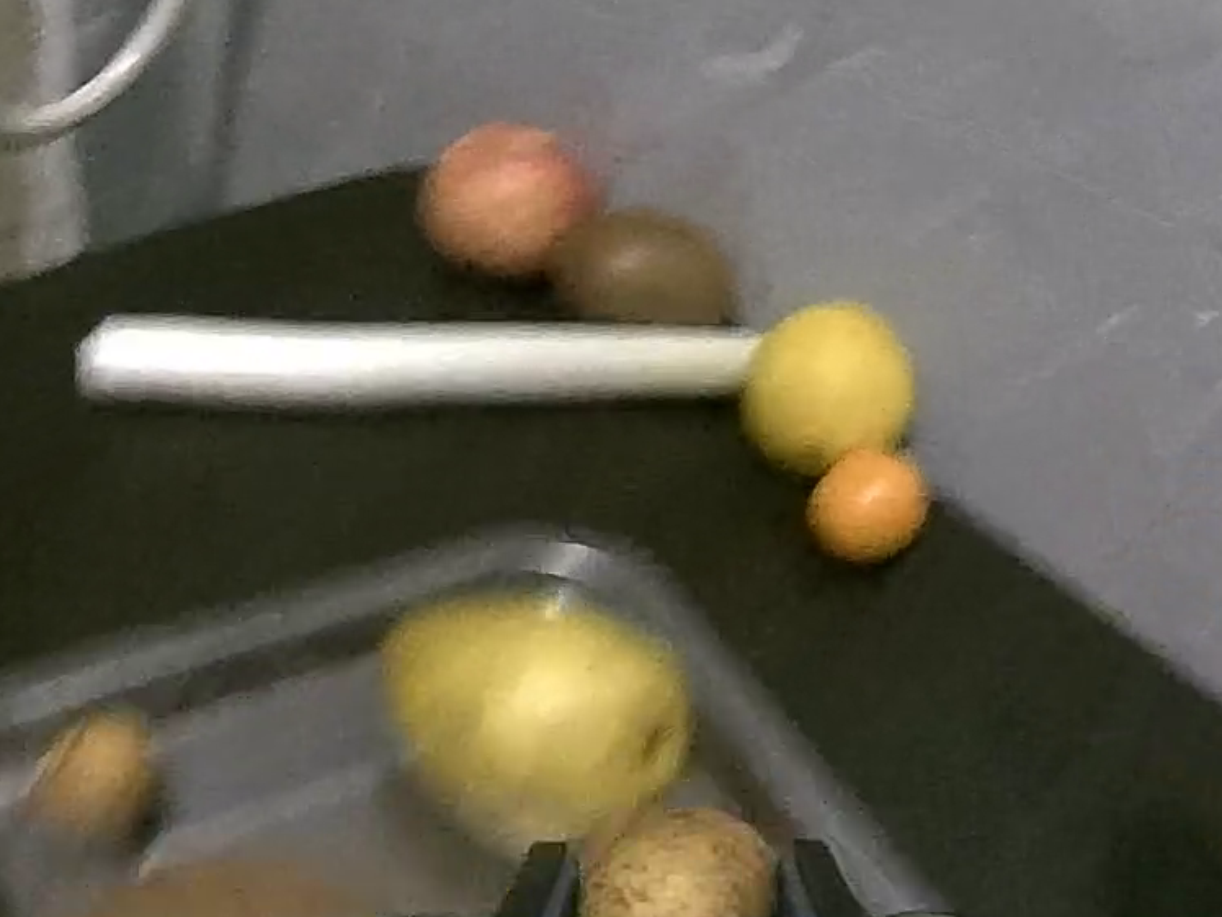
Question: If you stood behind the camera looking the way it points, which hand would be on the side of the small orange at pixel (869, 507): left or right?
Answer: right

Question: Which way, right or left in the camera's view, would the small orange at pixel (869, 507) move if kicked on the side turned toward the pink apple?
Answer: right

Question: Judging sizes from this photo as if everything were the same distance away, would you underestimate or overestimate the size of the yellow pear-like fruit at pixel (538, 711) relative to the pink apple?
Answer: overestimate

